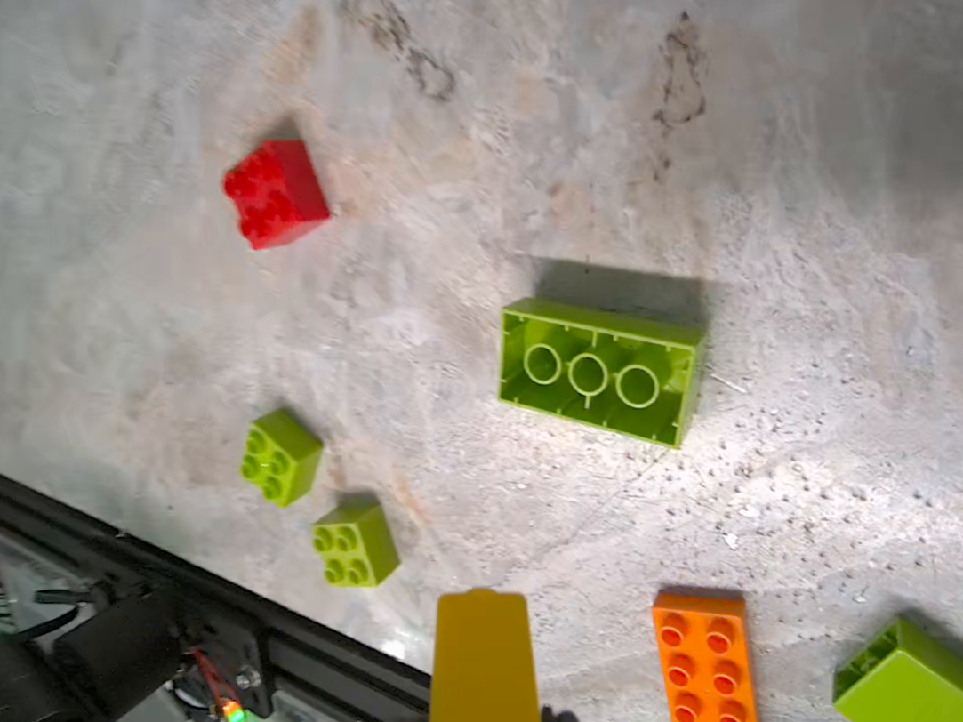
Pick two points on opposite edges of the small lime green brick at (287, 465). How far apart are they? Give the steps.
True span ≈ 3.9 cm
Opposite edges: (250, 429), (310, 487)
Span in pixels = √((310 - 250)² + (487 - 429)²) = 83 px
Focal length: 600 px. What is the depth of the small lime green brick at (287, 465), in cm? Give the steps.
Depth = focal length · true span / span in pixels = 600 · 3.9 / 83 = 28.2 cm
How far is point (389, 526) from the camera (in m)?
0.296
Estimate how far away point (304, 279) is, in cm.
27.4
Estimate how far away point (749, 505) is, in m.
0.203
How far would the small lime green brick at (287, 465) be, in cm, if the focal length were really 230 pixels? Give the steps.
Depth = focal length · true span / span in pixels = 230 · 3.9 / 83 = 10.8 cm
